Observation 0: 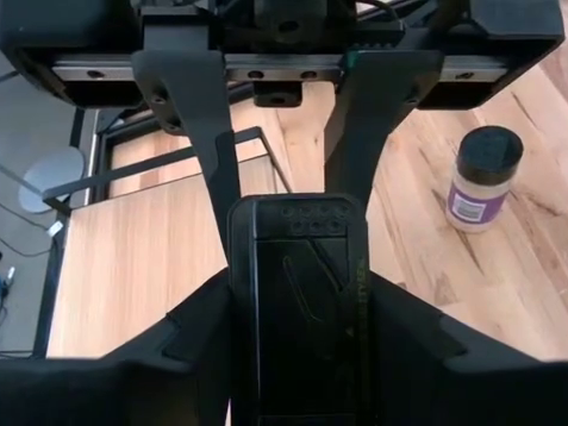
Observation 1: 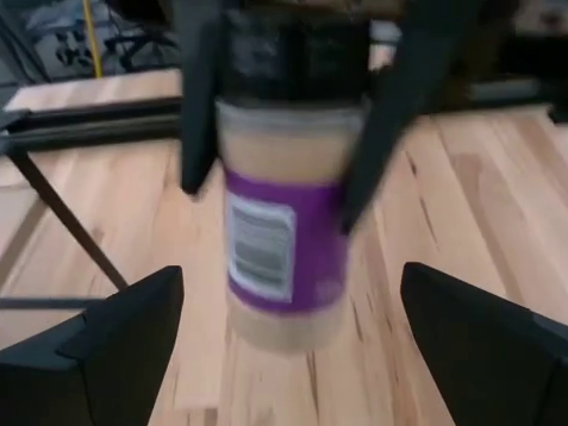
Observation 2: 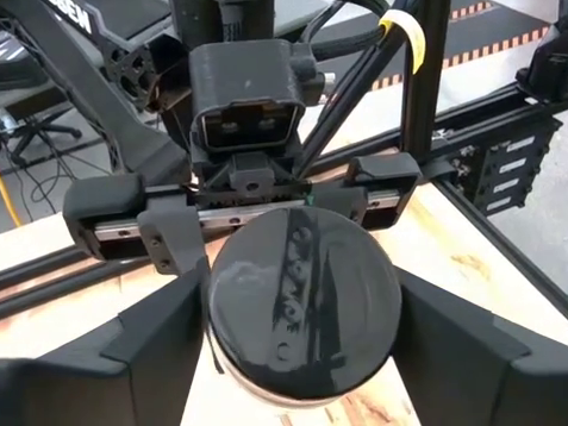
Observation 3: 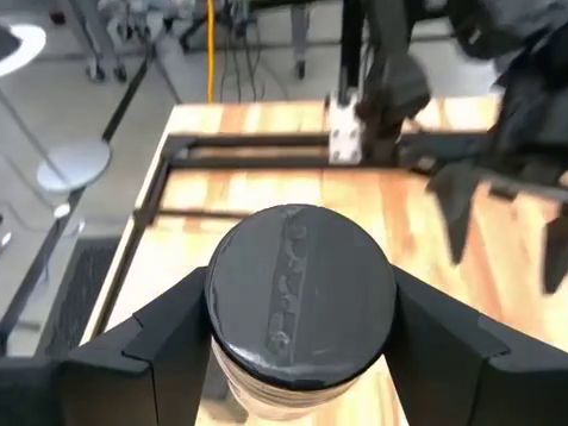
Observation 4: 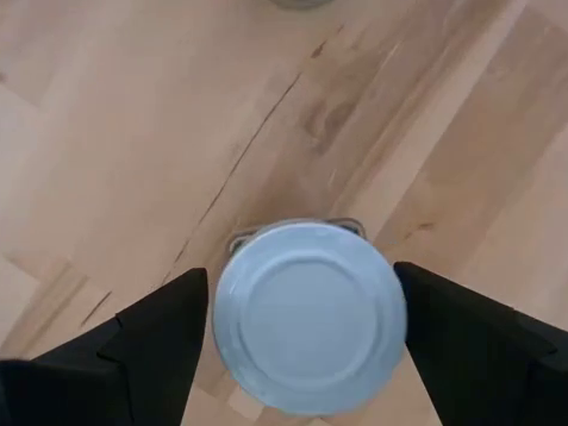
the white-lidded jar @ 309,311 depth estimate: 9.0 cm.
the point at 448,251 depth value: 19.9 cm.
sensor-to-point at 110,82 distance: 19.4 cm.
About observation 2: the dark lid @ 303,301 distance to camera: 8.6 cm.
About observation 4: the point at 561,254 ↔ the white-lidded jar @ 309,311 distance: 17.3 cm.
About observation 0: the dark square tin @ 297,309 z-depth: 8.4 cm.
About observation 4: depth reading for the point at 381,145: 19.8 cm.
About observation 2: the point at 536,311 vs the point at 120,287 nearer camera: The point at 536,311.
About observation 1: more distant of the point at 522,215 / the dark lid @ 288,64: The point at 522,215.
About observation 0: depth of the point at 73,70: 13.3 cm.
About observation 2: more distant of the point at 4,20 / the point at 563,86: The point at 563,86.
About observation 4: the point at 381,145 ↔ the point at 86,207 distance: 15.5 cm.
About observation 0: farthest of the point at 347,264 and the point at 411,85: The point at 411,85.
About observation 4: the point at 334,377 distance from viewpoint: 8.9 cm.
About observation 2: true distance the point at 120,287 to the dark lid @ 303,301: 48.9 cm.
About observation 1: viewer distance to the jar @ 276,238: 12.0 cm.
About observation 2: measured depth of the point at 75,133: 249.7 cm.
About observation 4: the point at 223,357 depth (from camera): 9.1 cm.
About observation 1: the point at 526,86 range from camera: 46.2 cm.
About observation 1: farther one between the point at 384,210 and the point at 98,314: The point at 384,210.
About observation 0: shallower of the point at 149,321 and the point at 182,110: The point at 182,110.
